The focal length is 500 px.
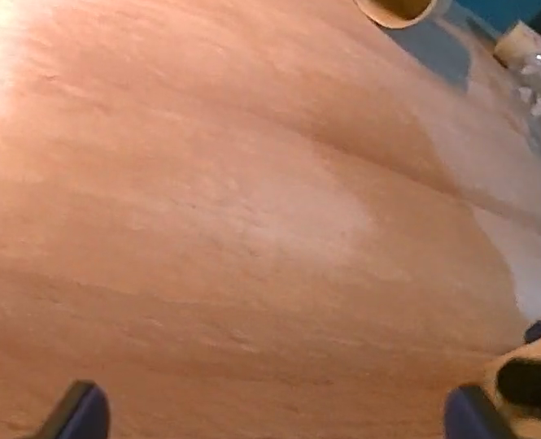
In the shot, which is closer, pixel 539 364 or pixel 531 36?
pixel 539 364

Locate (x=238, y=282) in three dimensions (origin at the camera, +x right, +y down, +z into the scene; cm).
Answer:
(-1.1, 2.2, 17.8)

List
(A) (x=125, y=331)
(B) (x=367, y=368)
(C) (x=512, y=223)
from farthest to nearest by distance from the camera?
(C) (x=512, y=223) → (B) (x=367, y=368) → (A) (x=125, y=331)

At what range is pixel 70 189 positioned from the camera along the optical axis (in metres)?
0.160

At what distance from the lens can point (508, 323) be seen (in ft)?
0.851

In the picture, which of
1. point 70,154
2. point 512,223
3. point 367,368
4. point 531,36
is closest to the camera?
point 70,154

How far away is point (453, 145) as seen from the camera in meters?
0.325

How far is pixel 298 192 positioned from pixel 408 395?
3.90 inches

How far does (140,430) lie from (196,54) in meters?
0.169

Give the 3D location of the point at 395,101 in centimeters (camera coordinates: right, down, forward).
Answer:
(8.0, -7.7, 31.1)

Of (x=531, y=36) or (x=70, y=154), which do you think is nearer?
(x=70, y=154)

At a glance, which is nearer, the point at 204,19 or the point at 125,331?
the point at 125,331

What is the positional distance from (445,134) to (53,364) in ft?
0.941

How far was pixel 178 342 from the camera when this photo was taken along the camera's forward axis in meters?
0.154

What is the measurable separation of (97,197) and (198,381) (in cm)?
7.1

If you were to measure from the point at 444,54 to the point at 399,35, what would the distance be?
0.209ft

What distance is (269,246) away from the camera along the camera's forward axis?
194mm

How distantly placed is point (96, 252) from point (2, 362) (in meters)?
0.048

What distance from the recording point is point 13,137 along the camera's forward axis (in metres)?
0.157

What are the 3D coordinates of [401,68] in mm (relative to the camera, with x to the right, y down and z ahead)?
(94, -110, 342)

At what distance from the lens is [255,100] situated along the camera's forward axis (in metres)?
0.234

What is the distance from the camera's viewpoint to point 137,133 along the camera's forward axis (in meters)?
0.187

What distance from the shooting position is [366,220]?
0.764ft
